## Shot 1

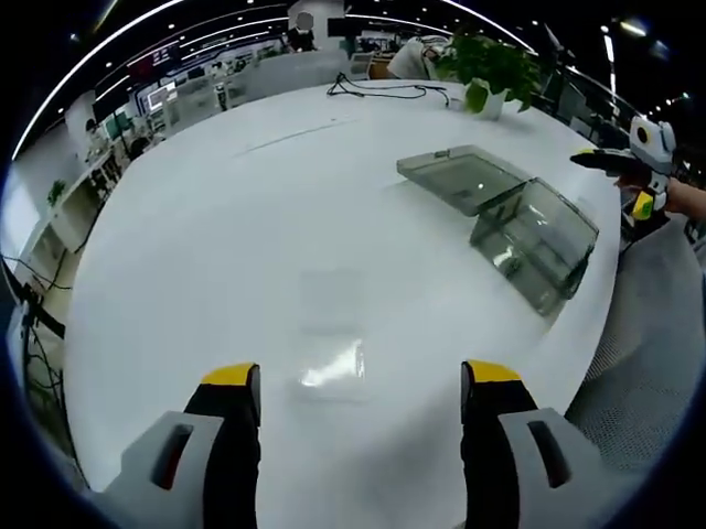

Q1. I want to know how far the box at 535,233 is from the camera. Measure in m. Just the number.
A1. 0.226

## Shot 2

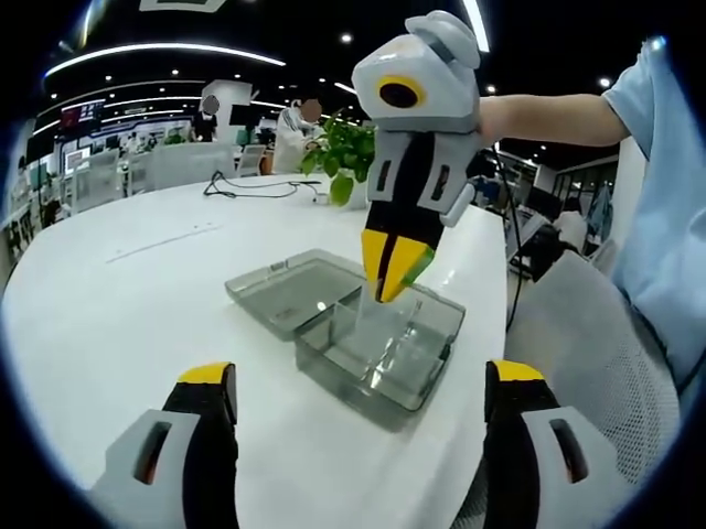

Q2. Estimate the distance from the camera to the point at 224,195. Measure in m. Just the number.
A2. 0.664

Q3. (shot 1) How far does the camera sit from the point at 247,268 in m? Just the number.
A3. 0.200

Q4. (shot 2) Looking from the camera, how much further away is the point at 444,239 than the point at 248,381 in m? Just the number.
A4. 0.469

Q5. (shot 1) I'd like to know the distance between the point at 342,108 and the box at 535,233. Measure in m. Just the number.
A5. 0.536

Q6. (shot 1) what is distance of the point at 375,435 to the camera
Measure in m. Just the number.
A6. 0.118

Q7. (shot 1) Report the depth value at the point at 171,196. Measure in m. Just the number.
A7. 0.294

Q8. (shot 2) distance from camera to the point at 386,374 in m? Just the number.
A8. 0.207

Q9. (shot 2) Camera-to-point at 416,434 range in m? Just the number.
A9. 0.149

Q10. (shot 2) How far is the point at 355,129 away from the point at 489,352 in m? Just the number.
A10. 0.686

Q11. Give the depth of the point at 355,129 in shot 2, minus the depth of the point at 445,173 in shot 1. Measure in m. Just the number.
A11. 0.394

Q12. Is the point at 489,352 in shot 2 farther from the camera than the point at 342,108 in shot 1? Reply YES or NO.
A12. NO

